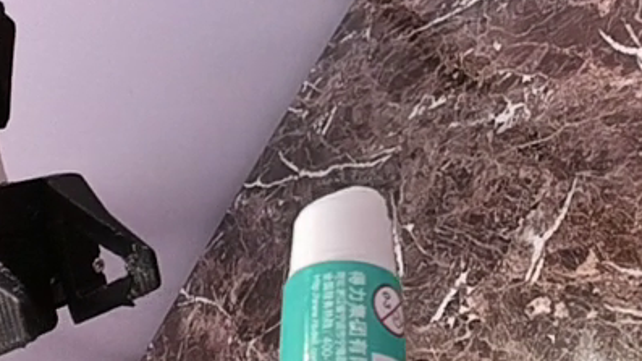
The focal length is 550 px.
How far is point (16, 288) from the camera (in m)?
0.138
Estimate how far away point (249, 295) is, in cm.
52.9
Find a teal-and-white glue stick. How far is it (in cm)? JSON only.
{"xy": [342, 353], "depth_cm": 8.3}
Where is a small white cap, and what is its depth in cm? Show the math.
Pixel: (345, 227)
Opposite edges: (292, 231), (391, 229)
Apparent span = √((391 - 292)² + (231 - 229)²) = 99 px
True span ≈ 2.0 cm
Distance = focal length · true span / apparent span = 550 · 2.0 / 99 = 11.1 cm
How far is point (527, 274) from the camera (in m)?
0.303
